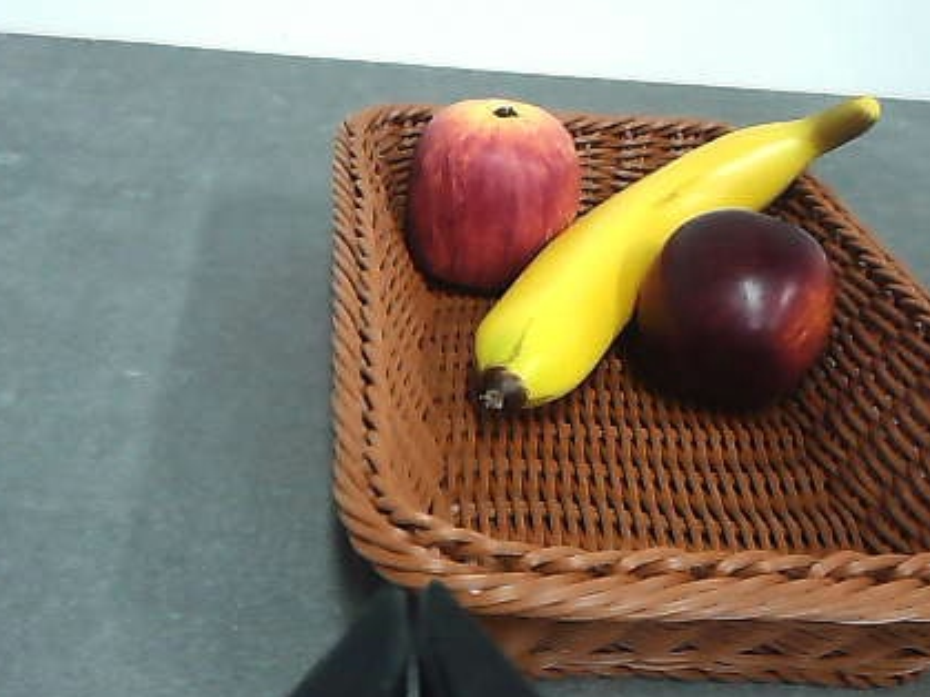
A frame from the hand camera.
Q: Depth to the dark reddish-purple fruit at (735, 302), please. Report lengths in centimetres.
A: It's about 32.8 centimetres away.
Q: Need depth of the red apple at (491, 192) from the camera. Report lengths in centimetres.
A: Depth: 38.1 centimetres.
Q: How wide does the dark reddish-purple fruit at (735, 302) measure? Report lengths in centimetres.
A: The dark reddish-purple fruit at (735, 302): about 6.4 centimetres.
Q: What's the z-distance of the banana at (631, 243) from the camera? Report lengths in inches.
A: Looks like 14.6 inches.
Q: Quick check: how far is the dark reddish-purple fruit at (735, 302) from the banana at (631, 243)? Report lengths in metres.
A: 0.054 metres
